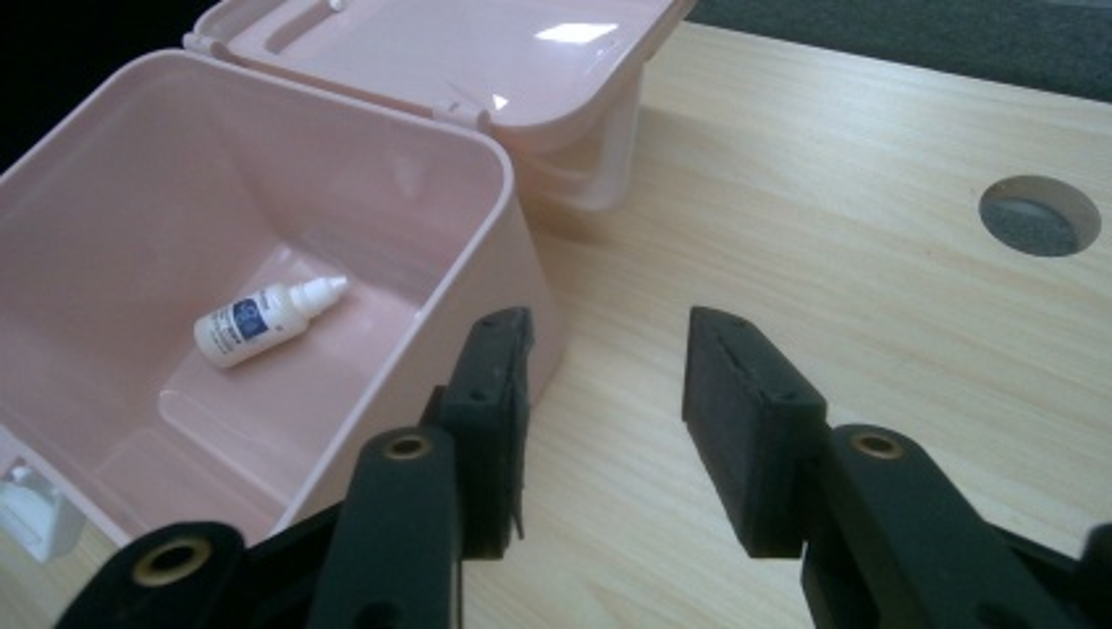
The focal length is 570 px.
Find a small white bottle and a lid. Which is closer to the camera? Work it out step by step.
Small white bottle: at (263, 318), depth ≈ 30.2 cm
Lid: at (520, 58), depth ≈ 24.7 cm
Comparison: 24.7 < 30.2
Closer: lid
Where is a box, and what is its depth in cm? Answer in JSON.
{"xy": [234, 176], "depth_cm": 31.9}
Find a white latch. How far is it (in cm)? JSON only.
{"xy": [40, 517], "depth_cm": 18.4}
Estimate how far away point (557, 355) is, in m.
0.278
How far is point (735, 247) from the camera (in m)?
0.296
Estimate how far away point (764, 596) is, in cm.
22.3
